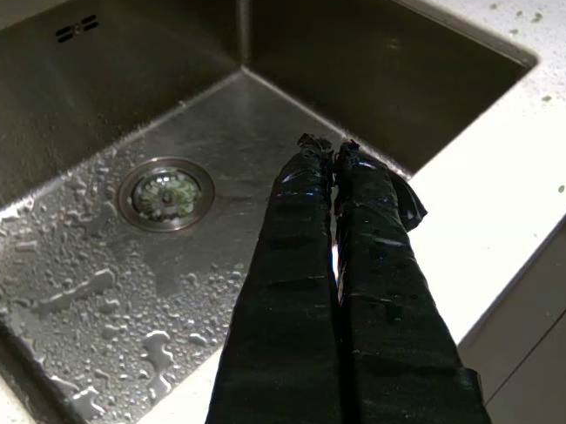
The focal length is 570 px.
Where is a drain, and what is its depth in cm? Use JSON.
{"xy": [165, 195], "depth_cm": 67.7}
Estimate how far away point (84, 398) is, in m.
0.519
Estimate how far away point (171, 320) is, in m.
0.576
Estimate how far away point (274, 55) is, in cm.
77.1
